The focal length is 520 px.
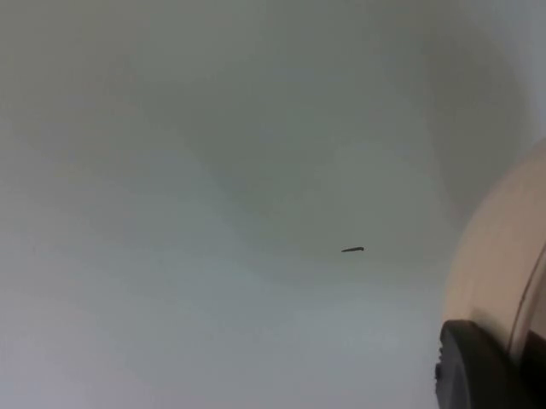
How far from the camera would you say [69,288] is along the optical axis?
231 mm

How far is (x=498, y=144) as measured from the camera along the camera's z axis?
0.25 metres

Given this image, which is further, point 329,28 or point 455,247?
point 455,247

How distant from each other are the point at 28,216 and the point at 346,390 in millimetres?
168

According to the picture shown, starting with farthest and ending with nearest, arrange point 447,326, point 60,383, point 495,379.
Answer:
point 60,383 > point 447,326 > point 495,379

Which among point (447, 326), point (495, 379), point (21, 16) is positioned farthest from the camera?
point (21, 16)

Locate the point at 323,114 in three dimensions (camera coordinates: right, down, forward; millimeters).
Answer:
(21, -44, 233)

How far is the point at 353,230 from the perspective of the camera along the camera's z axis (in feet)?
0.80

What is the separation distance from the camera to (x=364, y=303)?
0.830 feet

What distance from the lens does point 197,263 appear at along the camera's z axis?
0.24 meters

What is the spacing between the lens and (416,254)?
252mm

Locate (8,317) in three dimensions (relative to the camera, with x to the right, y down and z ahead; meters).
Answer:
(-0.117, 0.045, 0.230)

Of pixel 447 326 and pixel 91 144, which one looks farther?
pixel 91 144

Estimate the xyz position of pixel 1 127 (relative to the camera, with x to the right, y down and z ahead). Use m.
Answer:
(-0.112, -0.035, 0.215)

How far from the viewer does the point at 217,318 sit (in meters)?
0.24

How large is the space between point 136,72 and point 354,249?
0.12 metres

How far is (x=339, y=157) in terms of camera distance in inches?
9.35

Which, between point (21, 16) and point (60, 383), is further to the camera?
point (60, 383)

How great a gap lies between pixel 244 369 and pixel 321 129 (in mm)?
119

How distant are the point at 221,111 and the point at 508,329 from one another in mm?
159

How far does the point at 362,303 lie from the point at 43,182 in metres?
0.15

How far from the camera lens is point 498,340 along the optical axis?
10.6 centimetres

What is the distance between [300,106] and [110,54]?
0.269 feet
